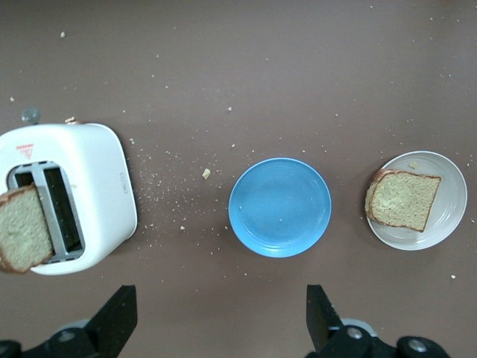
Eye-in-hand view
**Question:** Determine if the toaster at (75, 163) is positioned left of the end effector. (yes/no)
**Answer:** Yes

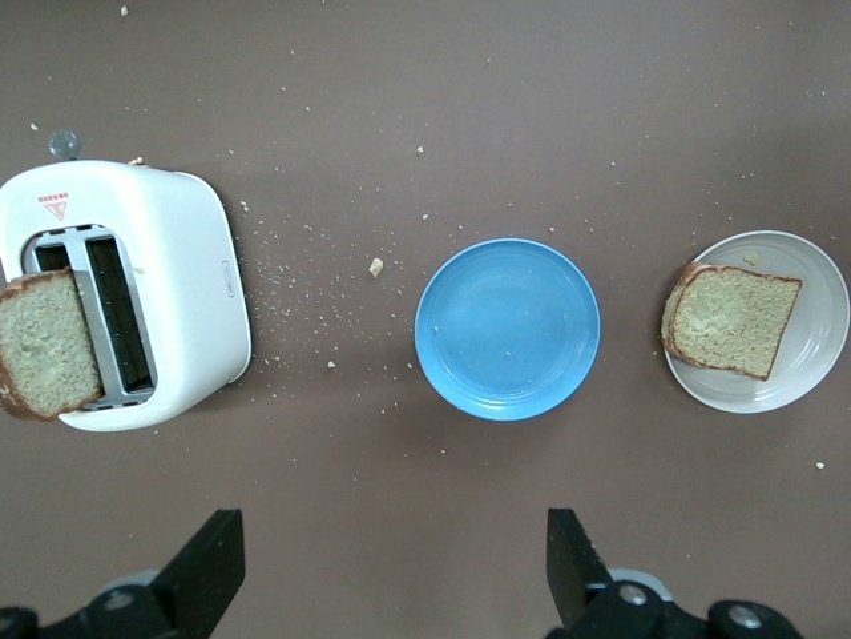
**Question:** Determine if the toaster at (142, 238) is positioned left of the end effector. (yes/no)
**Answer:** Yes

